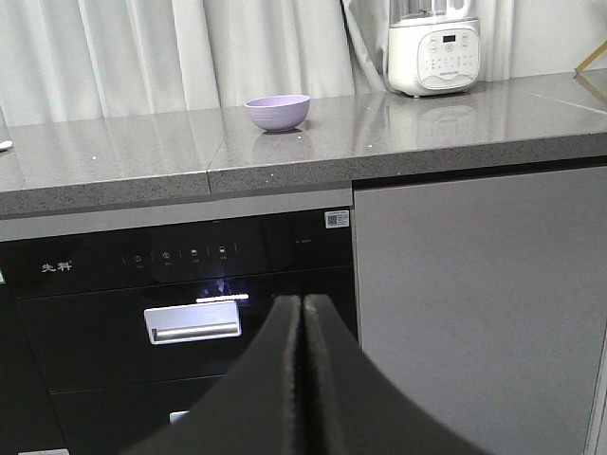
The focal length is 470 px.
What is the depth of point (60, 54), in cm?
126.1
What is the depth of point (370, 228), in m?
0.80
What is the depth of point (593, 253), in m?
0.82
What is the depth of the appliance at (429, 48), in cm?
112.6
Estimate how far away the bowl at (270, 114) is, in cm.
91.6
